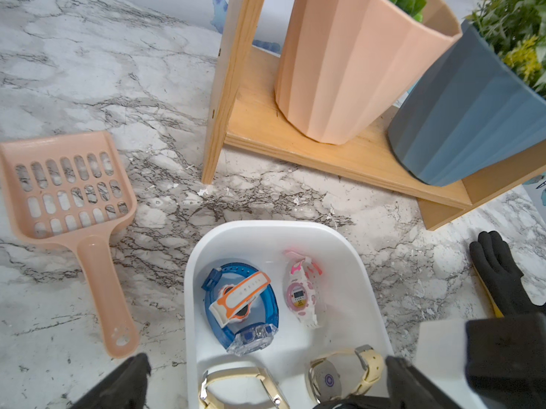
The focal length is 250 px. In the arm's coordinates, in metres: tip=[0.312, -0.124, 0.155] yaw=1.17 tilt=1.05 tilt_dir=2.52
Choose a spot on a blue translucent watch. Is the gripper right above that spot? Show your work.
Blue translucent watch: pixel (252, 338)
Going straight down, the gripper lands at: (206, 378)
Gap right in the picture ≈ 0.029 m
Gap up in the picture ≈ 0.026 m
Picture right, in the arm's axes = (cos(yaw), sin(yaw)) = (cos(1.17), sin(1.17)) = (0.390, 0.921)
Picture up, in the arm's axes = (-sin(yaw), cos(yaw)) = (-0.921, 0.390)
Move = gap right × picture right + gap up × picture up = 0.029 × (0.390, 0.921) + 0.026 × (-0.921, 0.390) = (-0.013, 0.037) m
Target = tip + move = (0.312, -0.124) + (-0.013, 0.037) = (0.299, -0.087) m
Length of the move = √((-0.013)² + 0.037²) = 0.039 m
Lined up (within 0.02 m)? 0.039 ≥ 0.02, so no
